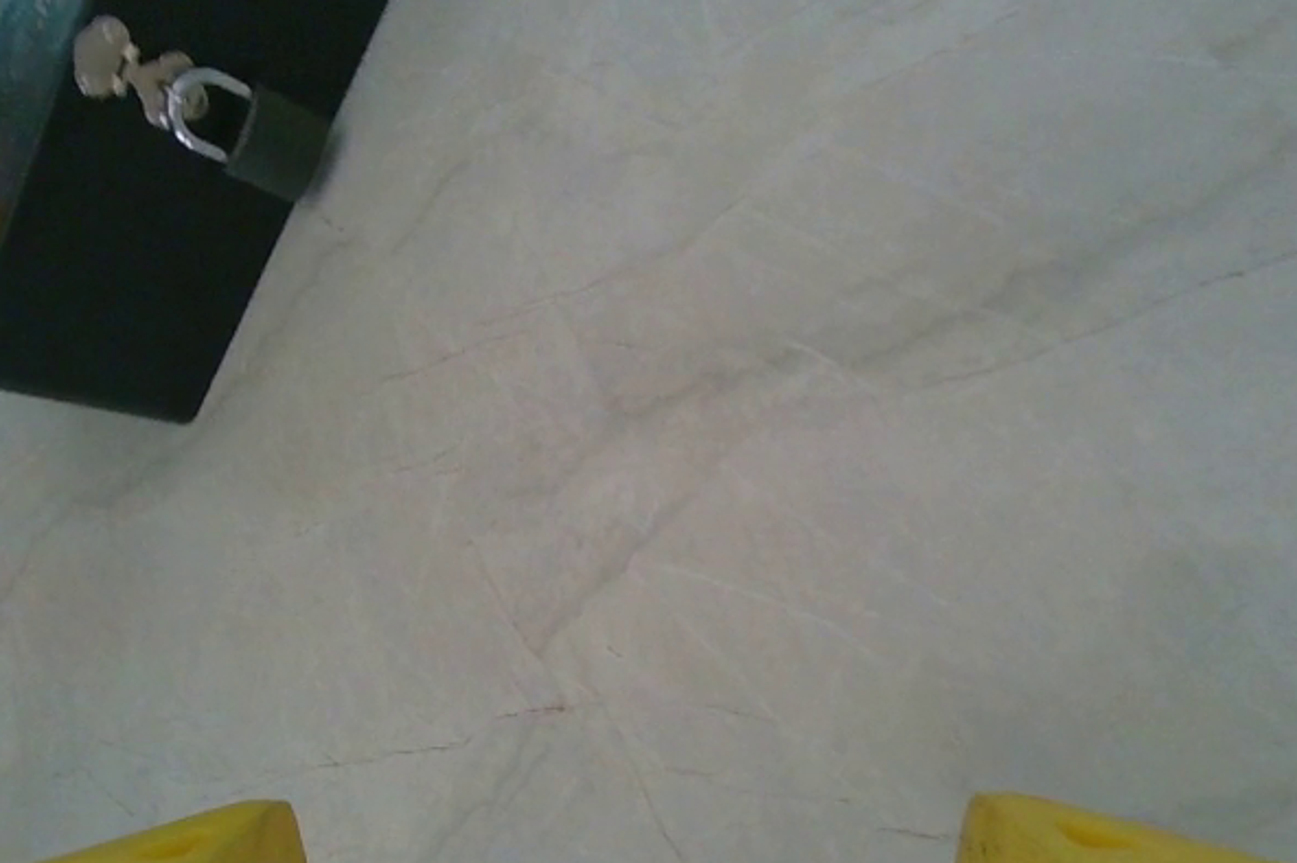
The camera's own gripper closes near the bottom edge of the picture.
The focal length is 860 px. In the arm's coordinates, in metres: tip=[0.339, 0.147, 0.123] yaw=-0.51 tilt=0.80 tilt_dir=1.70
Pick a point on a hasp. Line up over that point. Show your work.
Hasp: pixel (117, 66)
Spot straight below the gripper: (899, 745)
Offset right in the picture ≈ -0.199 m
Offset up in the picture ≈ 0.197 m
Picture right, in the arm's axes = (cos(yaw), sin(yaw)) = (cos(-0.51), sin(-0.51)) = (0.873, -0.488)
Picture up, in the arm's axes = (-sin(yaw), cos(yaw)) = (0.488, 0.873)
Move = offset right × picture right + offset up × picture up = -0.199 × (0.873, -0.488) + 0.197 × (0.488, 0.873) = (-0.078, 0.269) m
Target = tip + move = (0.339, 0.147) + (-0.078, 0.269) = (0.261, 0.416) m
Distance to move = √((-0.078)² + 0.269²) = 0.280 m
Lined up before moving (within 0.02 m)? 0.280 ≥ 0.02, so no
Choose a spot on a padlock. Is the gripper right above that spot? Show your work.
Padlock: pixel (257, 136)
Spot straight below the gripper: (899, 745)
Offset right in the picture ≈ -0.191 m
Offset up in the picture ≈ 0.194 m
Picture right, in the arm's axes = (cos(yaw), sin(yaw)) = (cos(-0.51), sin(-0.51)) = (0.873, -0.488)
Picture up, in the arm's axes = (-sin(yaw), cos(yaw)) = (0.488, 0.873)
Move = offset right × picture right + offset up × picture up = -0.191 × (0.873, -0.488) + 0.194 × (0.488, 0.873) = (-0.072, 0.263) m
Target = tip + move = (0.339, 0.147) + (-0.072, 0.263) = (0.267, 0.410) m
Distance to move = √((-0.072)² + 0.263²) = 0.273 m
Lined up (within 0.02 m)? 0.273 ≥ 0.02, so no
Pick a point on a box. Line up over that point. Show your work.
Box: pixel (121, 252)
Spot straight below the gripper: (899, 745)
Offset right in the picture ≈ -0.238 m
Offset up in the picture ≈ 0.158 m
Picture right, in the arm's axes = (cos(yaw), sin(yaw)) = (cos(-0.51), sin(-0.51)) = (0.873, -0.488)
Picture up, in the arm's axes = (-sin(yaw), cos(yaw)) = (0.488, 0.873)
Move = offset right × picture right + offset up × picture up = -0.238 × (0.873, -0.488) + 0.158 × (0.488, 0.873) = (-0.131, 0.254) m
Target = tip + move = (0.339, 0.147) + (-0.131, 0.254) = (0.208, 0.401) m
Distance to move = √((-0.131)² + 0.254²) = 0.286 m
Lined up before moving (within 0.02 m)? 0.286 ≥ 0.02, so no
